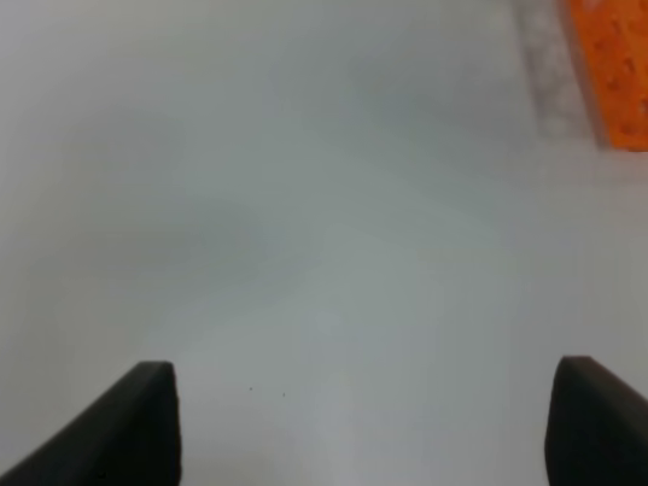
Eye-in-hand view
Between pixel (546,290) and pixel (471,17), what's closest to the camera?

pixel (546,290)

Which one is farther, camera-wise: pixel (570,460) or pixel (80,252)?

pixel (80,252)

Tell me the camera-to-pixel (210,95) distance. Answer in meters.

about 0.456 m

